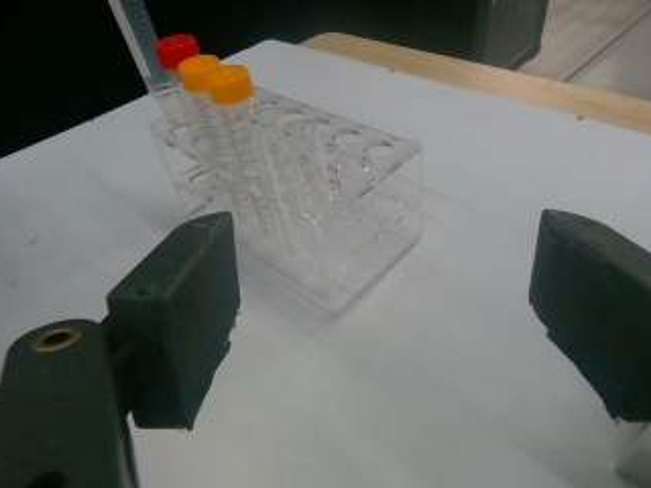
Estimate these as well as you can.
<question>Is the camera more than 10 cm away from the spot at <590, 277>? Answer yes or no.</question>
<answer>no</answer>
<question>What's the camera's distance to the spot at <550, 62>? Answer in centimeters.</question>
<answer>~197.2 cm</answer>
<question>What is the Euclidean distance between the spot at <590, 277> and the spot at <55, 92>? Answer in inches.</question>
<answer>~33.4 in</answer>
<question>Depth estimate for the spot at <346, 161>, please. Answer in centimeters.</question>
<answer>~23.5 cm</answer>
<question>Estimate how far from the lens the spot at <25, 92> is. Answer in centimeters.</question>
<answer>~69.7 cm</answer>
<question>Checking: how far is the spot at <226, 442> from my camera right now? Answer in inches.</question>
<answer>~8.1 in</answer>
